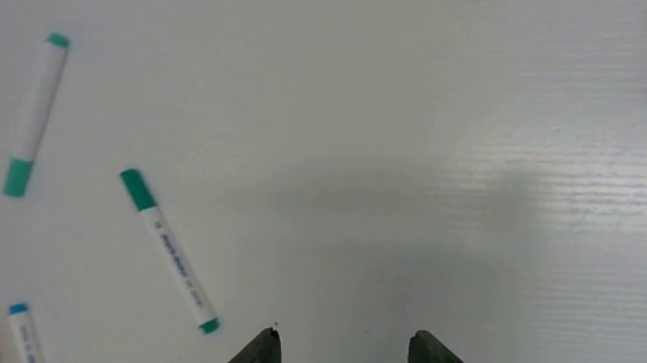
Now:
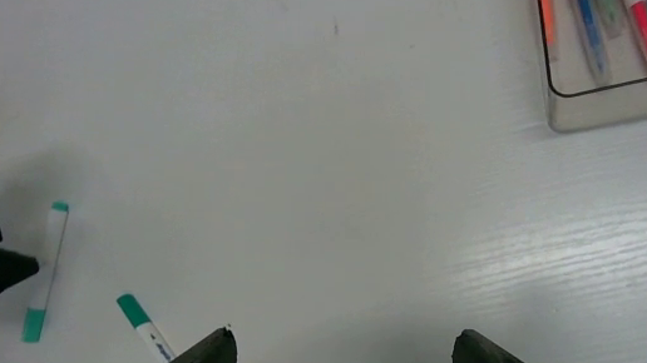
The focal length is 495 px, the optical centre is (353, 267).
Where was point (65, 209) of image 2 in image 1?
[64, 45]
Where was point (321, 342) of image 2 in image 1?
[351, 276]
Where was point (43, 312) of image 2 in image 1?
[29, 164]
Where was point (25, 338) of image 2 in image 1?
[7, 190]
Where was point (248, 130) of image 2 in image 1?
[311, 1]
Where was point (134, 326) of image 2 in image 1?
[138, 208]
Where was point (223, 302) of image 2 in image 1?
[246, 205]
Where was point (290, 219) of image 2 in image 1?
[342, 128]
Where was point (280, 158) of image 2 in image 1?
[345, 48]
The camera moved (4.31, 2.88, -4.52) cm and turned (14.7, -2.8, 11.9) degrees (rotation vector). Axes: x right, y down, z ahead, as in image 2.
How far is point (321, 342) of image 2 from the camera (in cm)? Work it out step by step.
Same point in image 1: (351, 276)
Lens distortion: small
Corrected for the turn = (351, 276) rotated by (-14.7, 2.8, -11.9) degrees = (391, 403)
Disparity in x = 391 - 321 = 70 px
Pixels from centre = 391 - 353 = 38 px
Depth = (focal length · move right - pixels from centre · move ahead) / disparity = (495 · 4.31 - 38 · (-4.52)) / 70 = (2133.45 - (-171.76)) / 70 = 2305.21 / 70 = 32.9 cm
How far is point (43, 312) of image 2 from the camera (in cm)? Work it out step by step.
Same point in image 1: (29, 164)
Lens distortion: small
Corrected for the turn = (29, 164) rotated by (-14.7, 2.8, -11.9) degrees = (63, 357)
Disparity in y = 357 - 312 = 45 px
Pixels from centre = 357 - 267 = 90 px
Depth = (focal length · move down - pixels from centre · move ahead) / disparity = (495 · 2.88 - 90 · (-4.52)) / 45 = (1425.6 - (-406.8)) / 45 = 1832.4 / 45 = 40.7 cm
